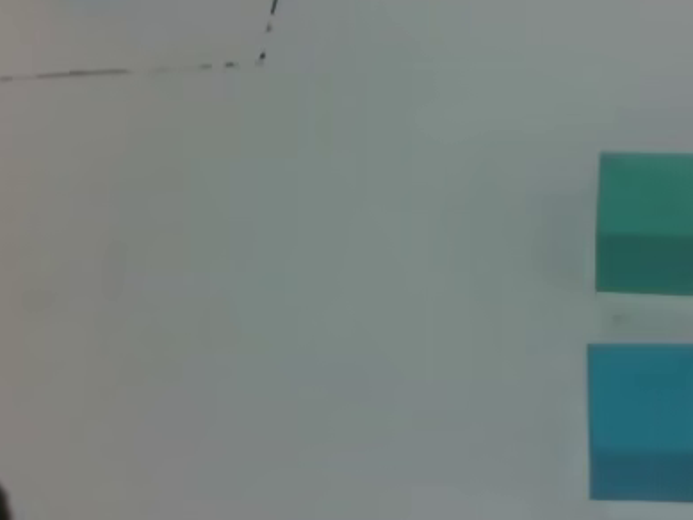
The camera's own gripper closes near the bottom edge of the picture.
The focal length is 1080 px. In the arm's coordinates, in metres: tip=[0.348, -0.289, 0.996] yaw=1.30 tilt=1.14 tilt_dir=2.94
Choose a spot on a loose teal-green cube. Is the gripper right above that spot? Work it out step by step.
Loose teal-green cube: pixel (652, 223)
Spot straight below the gripper: below the picture
Gap right in the picture: about 0.068 m
Gap up in the picture: about 0.216 m
Picture right, in the arm's axes = (cos(yaw), sin(yaw)) = (cos(1.30), sin(1.30)) = (0.267, 0.964)
Picture up, in the arm's axes = (-sin(yaw), cos(yaw)) = (-0.964, 0.267)
Move = gap right * picture right + gap up * picture up = 0.068 * (0.267, 0.964) + 0.216 * (-0.964, 0.267) = (-0.190, 0.123) m
Goal = tip + move = (0.348, -0.289) + (-0.190, 0.123) = (0.158, -0.166) m
Distance to move = sqrt((-0.190)^2 + 0.123^2) = 0.226 m
Lined up (within 0.02 m)? 0.226 >= 0.02, so no
